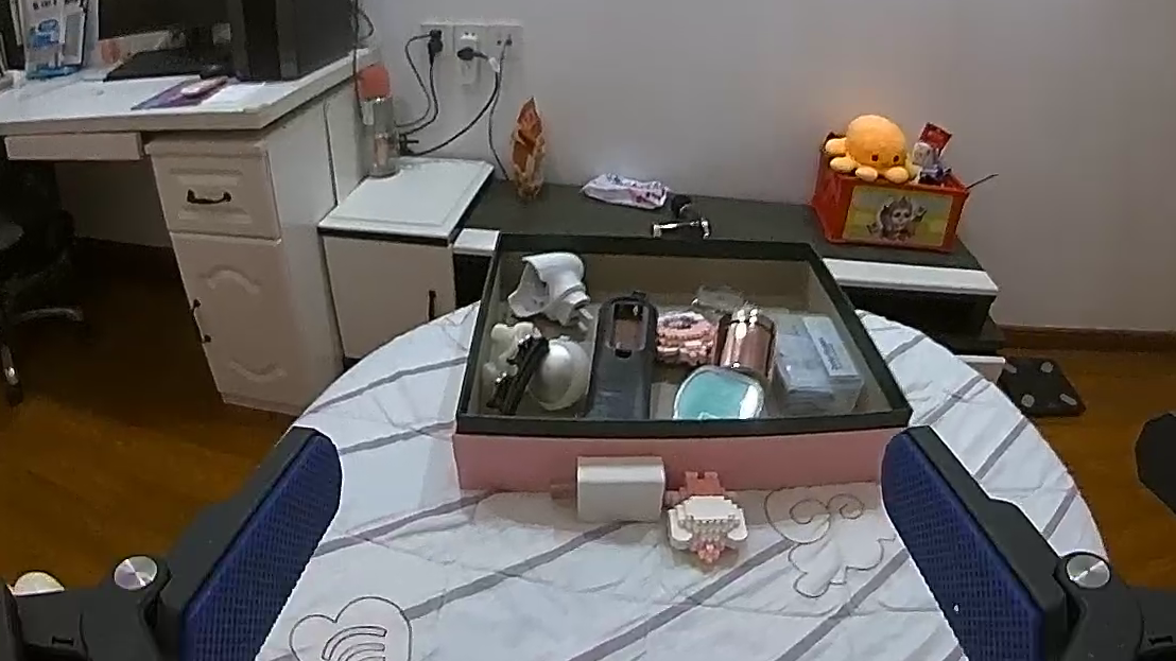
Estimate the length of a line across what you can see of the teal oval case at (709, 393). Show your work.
True span ≈ 5.8 cm
Edges: (675, 393), (764, 393)
Span in pixels = 764 - 675 = 89 px
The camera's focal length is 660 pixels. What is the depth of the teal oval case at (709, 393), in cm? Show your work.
Distance from the camera = focal length * true span / span in pixels = 660 * 5.8 / 89 = 43.0 cm
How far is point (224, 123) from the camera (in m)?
1.035
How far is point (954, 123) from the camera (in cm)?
147.2
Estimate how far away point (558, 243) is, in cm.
56.4
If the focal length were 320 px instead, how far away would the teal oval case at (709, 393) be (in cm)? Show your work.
Distance from the camera = focal length * true span / span in pixels = 320 * 5.8 / 89 = 20.9 cm
